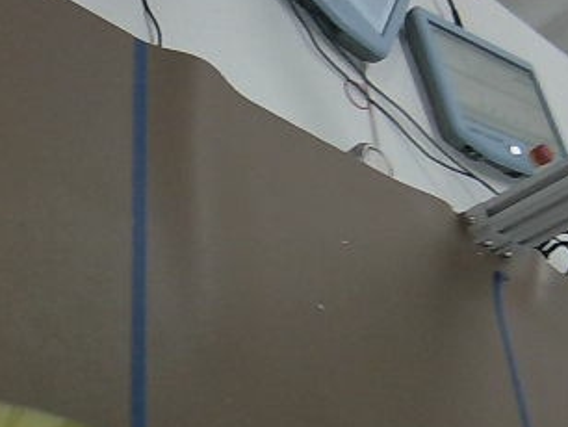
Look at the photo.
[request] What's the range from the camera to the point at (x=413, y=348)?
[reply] 28.4 in.
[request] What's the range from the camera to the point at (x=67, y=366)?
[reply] 17.9 in.
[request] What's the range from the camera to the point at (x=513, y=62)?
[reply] 50.3 in.
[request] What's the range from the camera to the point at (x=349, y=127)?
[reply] 36.2 in.
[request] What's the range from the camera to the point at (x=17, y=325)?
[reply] 17.5 in.
